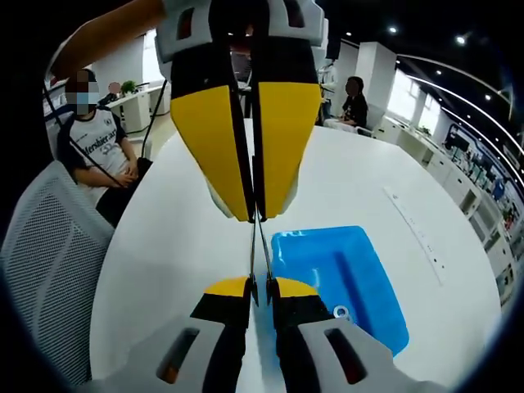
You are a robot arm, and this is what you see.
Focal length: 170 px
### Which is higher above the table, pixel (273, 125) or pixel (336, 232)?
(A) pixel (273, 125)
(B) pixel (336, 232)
A

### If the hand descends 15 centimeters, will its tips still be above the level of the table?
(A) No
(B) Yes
A

